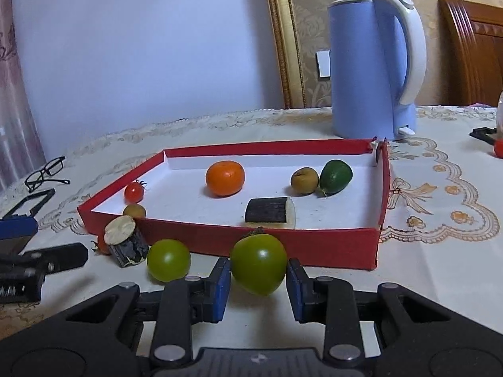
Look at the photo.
how far is the brownish round fruit seen at <304, 180> from the blue electric kettle seen at <375, 68> in real life
(in millimetres)

234

how far is the small red cherry tomato seen at <134, 192> from the cream embroidered tablecloth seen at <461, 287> in real life
(in millimetres)

361

how far is the round green tomato seen at <258, 264> from the orange mandarin seen at <224, 178> in real life
(in millimetres)

200

How wide must the gripper open to fit around the brownish round fruit, in millimetres?

30

Between the brownish round fruit and the cream embroidered tablecloth, which is nearer the lens?

cream embroidered tablecloth

How wide do my fingers need to spread to hold the orange mandarin, in millimetres?

45

